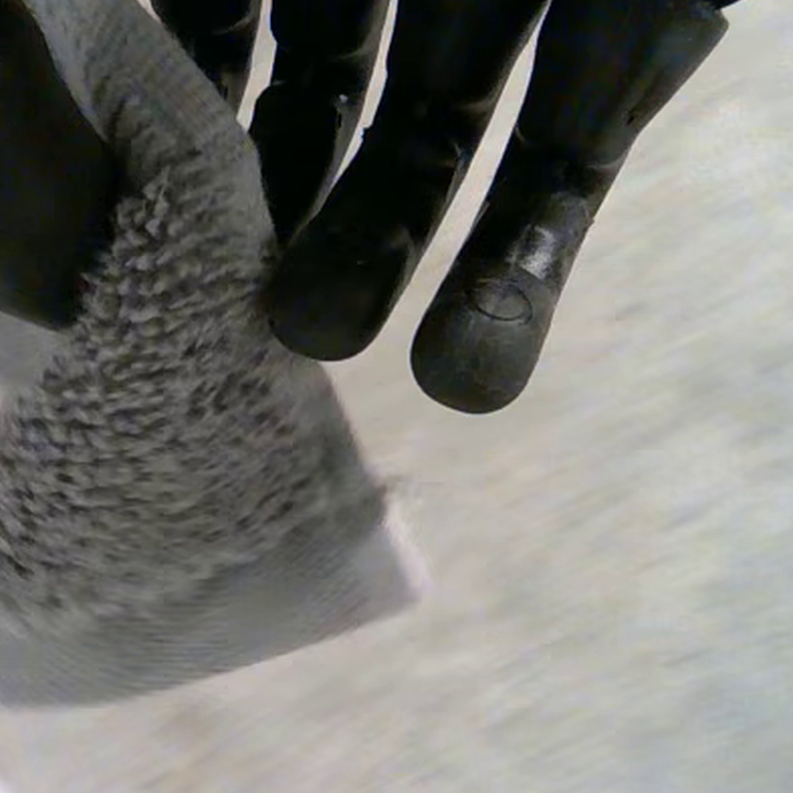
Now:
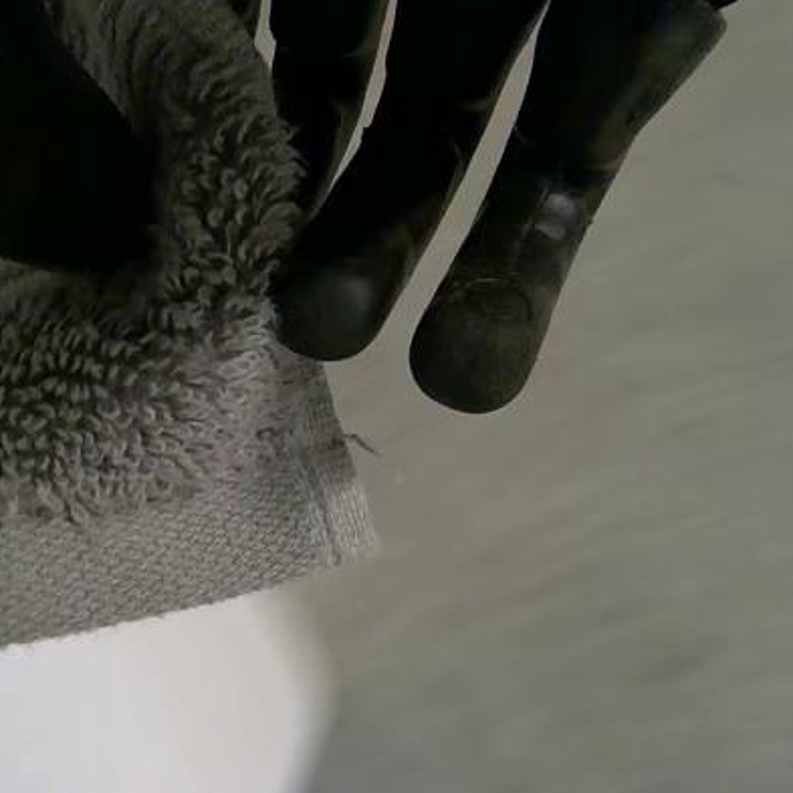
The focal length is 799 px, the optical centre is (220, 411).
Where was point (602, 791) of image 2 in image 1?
out of view
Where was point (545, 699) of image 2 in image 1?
out of view
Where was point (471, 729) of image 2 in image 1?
out of view
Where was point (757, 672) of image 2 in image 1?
out of view
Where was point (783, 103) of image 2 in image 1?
[520, 405]
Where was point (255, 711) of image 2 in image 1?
out of view
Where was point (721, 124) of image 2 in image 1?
[478, 428]
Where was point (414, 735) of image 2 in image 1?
out of view
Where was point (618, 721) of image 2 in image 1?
out of view
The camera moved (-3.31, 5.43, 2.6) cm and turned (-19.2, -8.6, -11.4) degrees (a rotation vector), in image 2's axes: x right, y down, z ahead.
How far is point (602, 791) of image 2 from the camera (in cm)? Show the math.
Match in image 1: out of view, so can't triangulate
Estimated depth ≈ 62.4 cm
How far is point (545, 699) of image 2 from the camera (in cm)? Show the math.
Match in image 1: out of view, so can't triangulate
Estimated depth ≈ 62.1 cm
